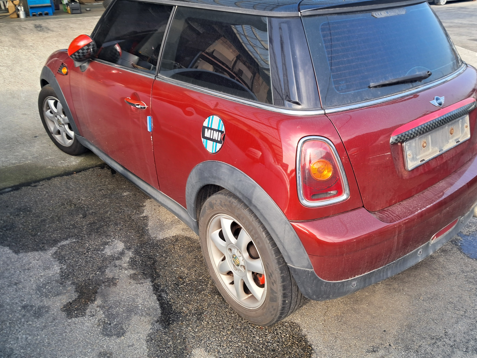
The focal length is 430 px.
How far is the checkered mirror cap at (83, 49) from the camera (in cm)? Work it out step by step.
Opposite edges: (71, 58), (91, 39)
Real size ≈ 17.0 cm
Size in pixels = √((91 - 71)² + (58 - 39)²) = 28 px
Distance = focal length · real size / size in pixels = 430 · 17.0 / 28 = 261.1 cm
